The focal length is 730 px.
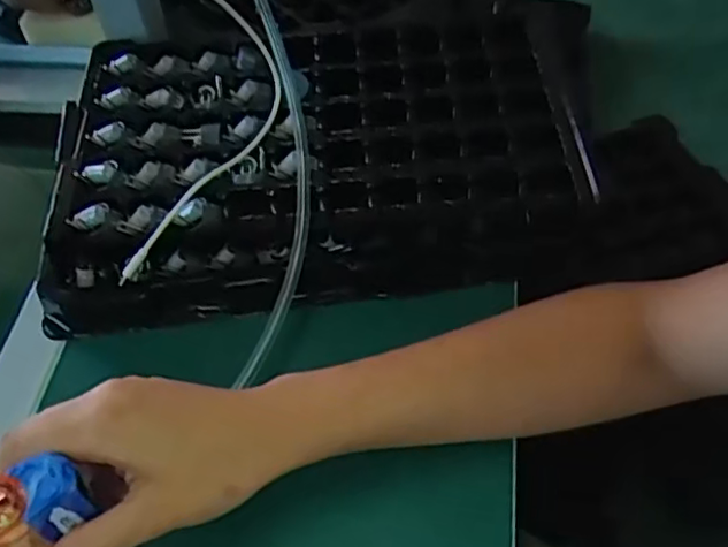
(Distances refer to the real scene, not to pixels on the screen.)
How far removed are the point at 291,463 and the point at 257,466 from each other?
1.8cm

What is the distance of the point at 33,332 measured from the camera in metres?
0.482

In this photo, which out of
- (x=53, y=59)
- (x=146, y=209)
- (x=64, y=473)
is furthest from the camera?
(x=53, y=59)

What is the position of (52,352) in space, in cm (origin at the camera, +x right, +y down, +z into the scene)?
(-21.0, 5.3, 48.3)

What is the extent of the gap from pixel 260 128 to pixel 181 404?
230mm

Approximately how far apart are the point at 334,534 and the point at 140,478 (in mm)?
112

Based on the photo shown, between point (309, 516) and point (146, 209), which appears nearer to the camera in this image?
point (309, 516)

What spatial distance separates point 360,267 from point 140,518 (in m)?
0.217

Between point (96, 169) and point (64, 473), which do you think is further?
point (96, 169)

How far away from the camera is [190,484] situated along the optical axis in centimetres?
34.1

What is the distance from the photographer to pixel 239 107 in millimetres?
526

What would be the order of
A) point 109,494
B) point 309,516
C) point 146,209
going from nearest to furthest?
point 109,494 → point 309,516 → point 146,209

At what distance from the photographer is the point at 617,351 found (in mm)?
399

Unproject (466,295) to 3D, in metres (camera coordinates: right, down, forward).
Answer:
(0.070, 0.015, 0.500)

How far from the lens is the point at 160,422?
0.343 m

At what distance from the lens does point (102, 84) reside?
54.5 cm

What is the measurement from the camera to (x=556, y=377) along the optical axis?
404 millimetres

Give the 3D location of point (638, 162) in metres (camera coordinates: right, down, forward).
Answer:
(0.261, -0.105, 0.698)

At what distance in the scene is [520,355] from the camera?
1.340 feet

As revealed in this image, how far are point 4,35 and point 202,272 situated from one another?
1.326 feet

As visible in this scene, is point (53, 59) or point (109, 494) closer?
point (109, 494)

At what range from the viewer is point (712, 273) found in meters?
0.392

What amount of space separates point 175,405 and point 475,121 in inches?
11.39
